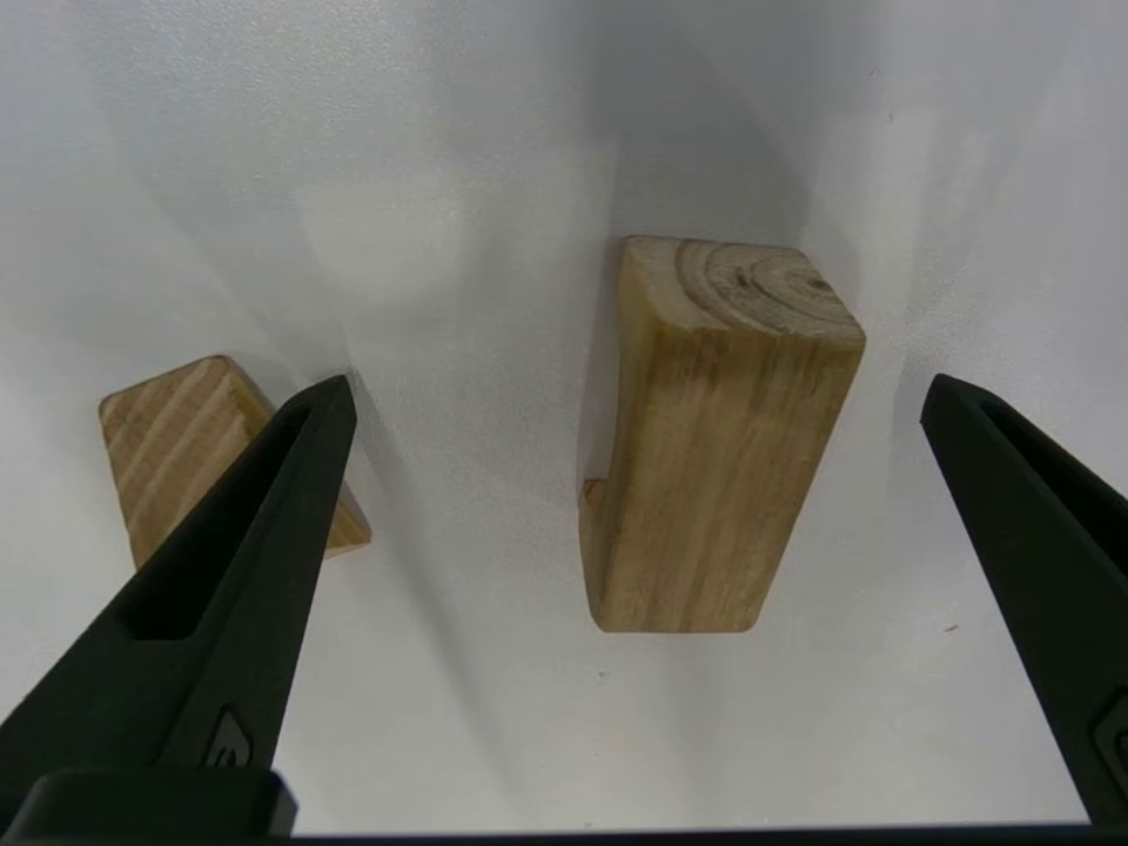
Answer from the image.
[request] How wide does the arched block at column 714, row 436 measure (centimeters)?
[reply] 3.0cm
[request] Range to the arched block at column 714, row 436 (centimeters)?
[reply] 10.7cm
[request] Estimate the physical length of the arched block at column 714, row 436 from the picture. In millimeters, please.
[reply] 66mm
